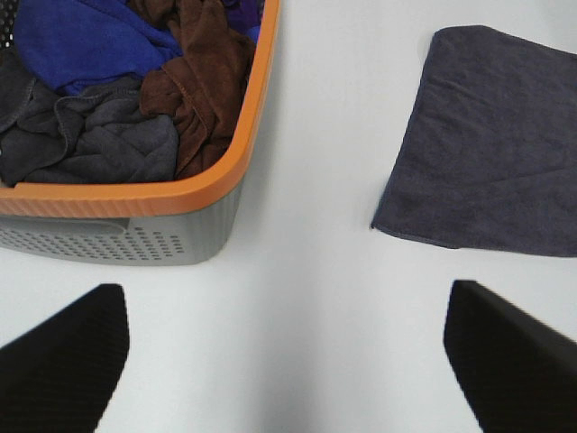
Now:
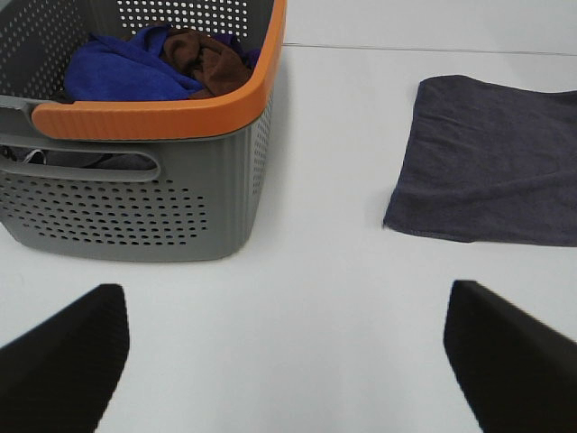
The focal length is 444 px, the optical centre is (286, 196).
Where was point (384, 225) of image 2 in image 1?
[372, 227]
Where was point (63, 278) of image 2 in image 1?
[34, 280]
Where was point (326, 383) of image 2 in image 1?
[297, 403]
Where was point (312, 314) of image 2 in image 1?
[289, 328]
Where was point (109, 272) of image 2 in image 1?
[82, 275]
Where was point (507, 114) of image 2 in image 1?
[524, 82]
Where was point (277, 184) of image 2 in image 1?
[262, 169]
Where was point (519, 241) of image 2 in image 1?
[507, 250]
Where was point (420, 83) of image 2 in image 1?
[435, 34]
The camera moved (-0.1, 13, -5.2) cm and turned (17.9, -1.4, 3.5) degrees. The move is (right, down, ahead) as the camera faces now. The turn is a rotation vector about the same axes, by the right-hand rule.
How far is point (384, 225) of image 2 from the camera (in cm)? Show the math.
Match in image 1: (372, 227)
Lens distortion: small
Without the rotation = (372, 227) rotated by (-17.9, 1.4, -3.5) degrees = (396, 369)
Parallax in y = 369 − 225 = 144 px
Pixels from centre = 369 − 196 = 173 px
Depth = (focal length × move down − pixels from centre × move ahead) ÷ parallax = (444 × 13 − 173 × (-5.2)) ÷ 144 = (5772 − (-899.6)) ÷ 144 = 6671.6 ÷ 144 = 46.3 cm
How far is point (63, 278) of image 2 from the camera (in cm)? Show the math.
Match in image 1: (34, 280)
Lens distortion: small
Without the rotation = (34, 280) rotated by (-17.9, 1.4, -3.5) degrees = (29, 453)
Parallax in y = 453 − 278 = 175 px
Pixels from centre = 453 − 196 = 257 px
Depth = (focal length × move down − pixels from centre × move ahead) ÷ parallax = (444 × 13 − 257 × (-5.2)) ÷ 175 = (5772 − (-1336.4)) ÷ 175 = 7108.4 ÷ 175 = 40.6 cm
